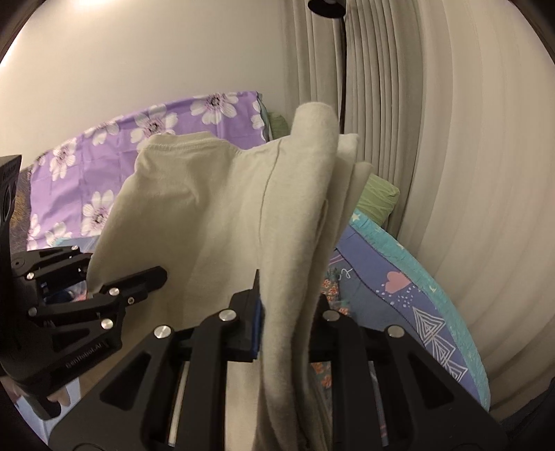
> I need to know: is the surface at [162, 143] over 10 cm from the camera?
Yes
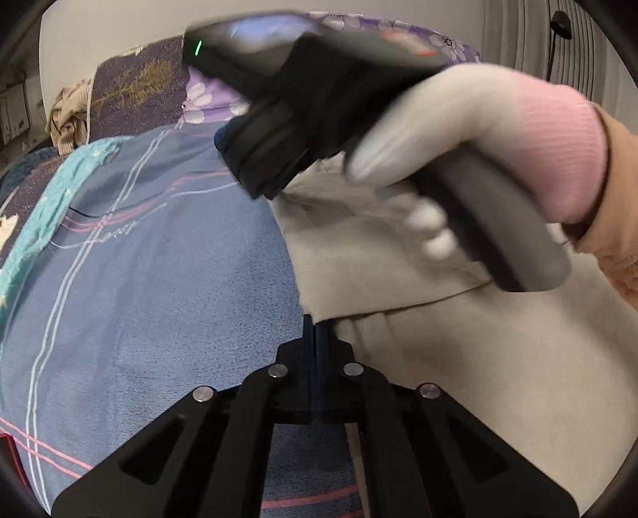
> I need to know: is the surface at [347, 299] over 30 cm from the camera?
No
